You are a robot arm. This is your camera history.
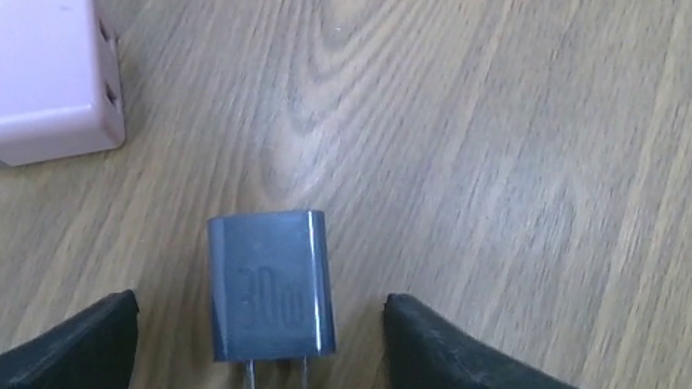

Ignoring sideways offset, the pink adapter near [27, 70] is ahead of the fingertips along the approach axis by 3.8 centimetres.
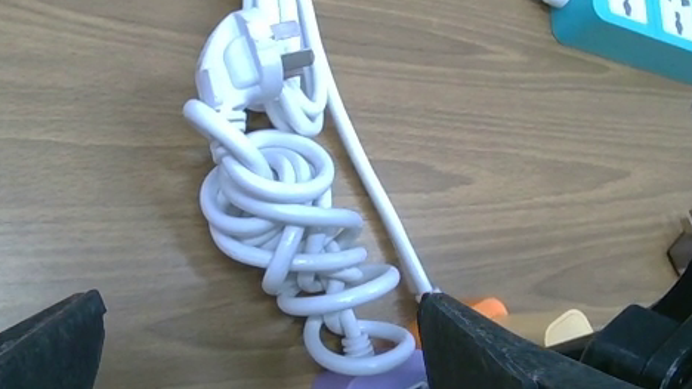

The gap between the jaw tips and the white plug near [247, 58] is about 10.6 centimetres.
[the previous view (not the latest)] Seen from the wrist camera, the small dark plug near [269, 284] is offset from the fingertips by 0.3 centimetres right.
